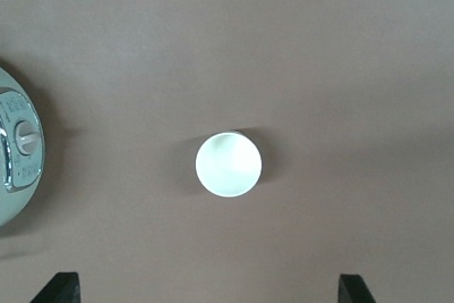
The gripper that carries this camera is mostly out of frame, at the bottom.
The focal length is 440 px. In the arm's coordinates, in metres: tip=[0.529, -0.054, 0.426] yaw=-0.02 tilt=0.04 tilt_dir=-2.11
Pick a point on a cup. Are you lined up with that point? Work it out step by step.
Cup: at (227, 160)
Going straight down, the gripper lands at: (234, 147)
Offset right in the picture ≈ -0.009 m
Offset up in the picture ≈ -0.015 m
Picture right, in the arm's axes = (cos(yaw), sin(yaw)) = (cos(-0.02), sin(-0.02)) = (1.000, -0.020)
Picture up, in the arm's axes = (-sin(yaw), cos(yaw)) = (0.020, 1.000)
Move = offset right × picture right + offset up × picture up = -0.009 × (1.000, -0.020) + (-0.015) × (0.020, 1.000) = (-0.009, -0.015) m
Goal = tip + move = (0.529, -0.054) + (-0.009, -0.015) = (0.520, -0.069) m
Length of the move = √((-0.009)² + (-0.015)²) = 0.017 m
Lined up (within 0.02 m)? 0.017 < 0.02, so yes
